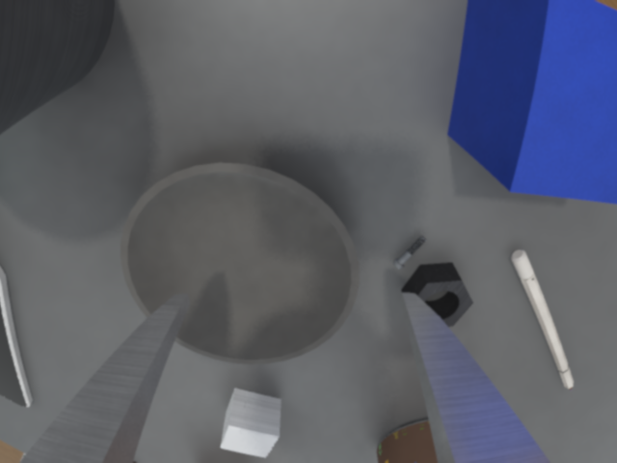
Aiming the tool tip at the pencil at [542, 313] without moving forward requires 12 centimeters right and 5 centimeters down.
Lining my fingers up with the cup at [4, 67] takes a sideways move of 6 centimeters left.
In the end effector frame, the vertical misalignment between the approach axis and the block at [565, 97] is 6 centimeters up.
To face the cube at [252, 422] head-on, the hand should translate 3 centimeters left and 10 centimeters down.
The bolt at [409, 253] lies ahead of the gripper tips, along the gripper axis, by 4 centimeters.
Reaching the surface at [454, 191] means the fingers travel 6 centimeters right, 2 centimeters up and 5 centimeters forward.
